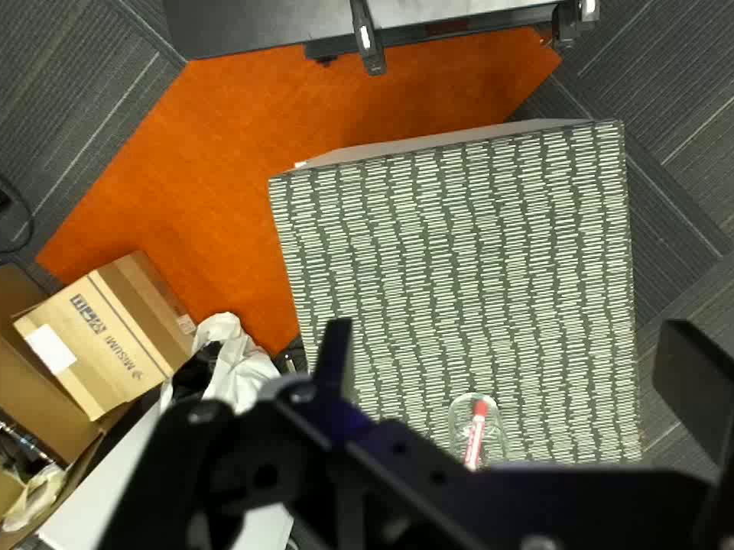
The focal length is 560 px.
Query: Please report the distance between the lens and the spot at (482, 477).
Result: Its depth is about 0.08 metres.
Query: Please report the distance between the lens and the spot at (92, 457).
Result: Its depth is about 1.28 metres.
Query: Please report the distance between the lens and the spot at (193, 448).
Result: Its depth is about 0.10 metres.
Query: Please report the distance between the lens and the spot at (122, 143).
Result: Its depth is about 1.31 metres.
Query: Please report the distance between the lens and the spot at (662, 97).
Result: Its depth is about 1.22 metres.
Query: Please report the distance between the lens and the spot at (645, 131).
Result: Its depth is about 1.25 metres.
